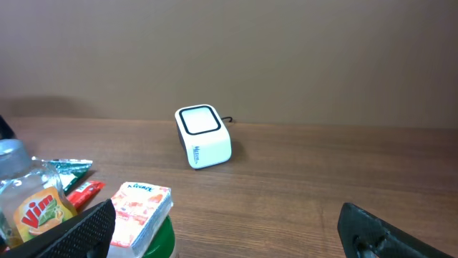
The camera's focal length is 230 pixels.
Side offset from my fingertips to the bottle at (36, 206)? Roughly is fine.
Left: 0.19 m
How far in front of the tool tip does the bottle at (36, 206) sit along the approach axis, ignoring sideways offset? Roughly is fine.
Approximately 0.11 m
